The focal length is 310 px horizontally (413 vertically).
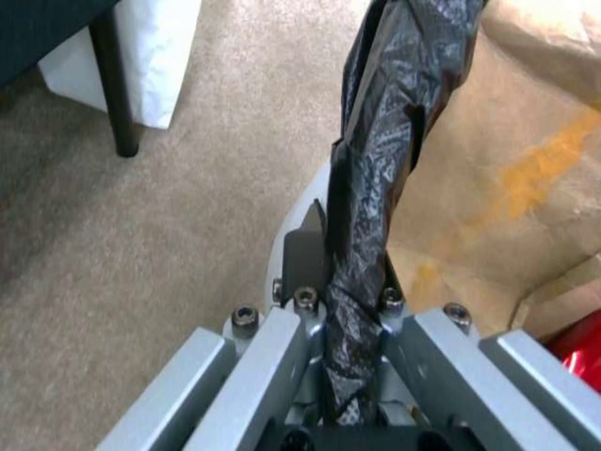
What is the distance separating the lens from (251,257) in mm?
416

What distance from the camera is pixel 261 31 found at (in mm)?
536

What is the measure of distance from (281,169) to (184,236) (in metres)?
0.163

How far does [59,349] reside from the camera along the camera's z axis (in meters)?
0.313

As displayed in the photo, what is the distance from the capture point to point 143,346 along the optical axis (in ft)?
1.120

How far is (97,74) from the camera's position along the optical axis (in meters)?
0.341

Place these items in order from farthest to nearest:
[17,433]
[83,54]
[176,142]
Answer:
[176,142] → [83,54] → [17,433]

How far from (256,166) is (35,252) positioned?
0.890 ft

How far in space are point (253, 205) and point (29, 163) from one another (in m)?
0.262

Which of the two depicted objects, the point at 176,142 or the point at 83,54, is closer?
the point at 83,54

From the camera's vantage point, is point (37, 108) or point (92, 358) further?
point (37, 108)

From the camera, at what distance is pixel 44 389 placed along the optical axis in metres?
0.300

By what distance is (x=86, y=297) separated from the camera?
33.4 cm

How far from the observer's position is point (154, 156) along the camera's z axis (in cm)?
40.6

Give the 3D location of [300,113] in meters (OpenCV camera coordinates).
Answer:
(0.002, -0.141, 0.517)

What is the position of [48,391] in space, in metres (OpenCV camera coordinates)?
(-0.249, 0.124, 0.301)

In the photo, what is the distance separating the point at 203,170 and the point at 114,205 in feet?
0.375

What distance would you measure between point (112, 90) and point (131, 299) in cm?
17.2

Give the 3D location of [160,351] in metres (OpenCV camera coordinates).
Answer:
(-0.158, 0.108, 0.346)

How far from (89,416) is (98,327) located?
6.7cm

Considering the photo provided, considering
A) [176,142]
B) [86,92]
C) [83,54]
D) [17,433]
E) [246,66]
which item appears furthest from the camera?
[246,66]

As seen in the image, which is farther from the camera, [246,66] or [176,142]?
[246,66]

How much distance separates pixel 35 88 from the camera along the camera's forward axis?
0.374 meters
